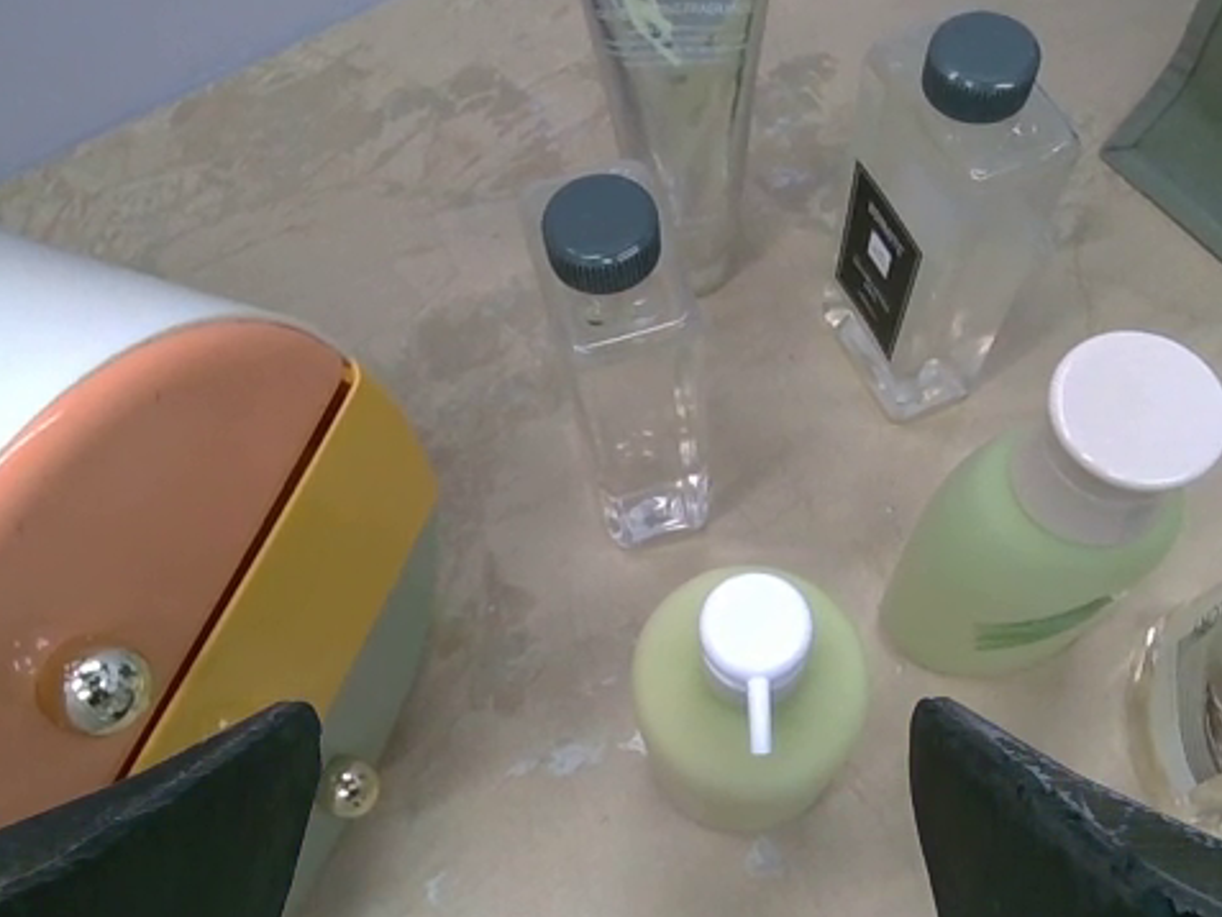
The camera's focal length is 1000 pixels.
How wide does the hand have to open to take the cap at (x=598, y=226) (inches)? 1.4
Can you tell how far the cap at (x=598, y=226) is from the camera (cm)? 29.7
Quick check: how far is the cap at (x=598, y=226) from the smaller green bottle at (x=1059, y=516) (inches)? 6.3
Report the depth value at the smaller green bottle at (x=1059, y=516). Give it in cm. 28.9
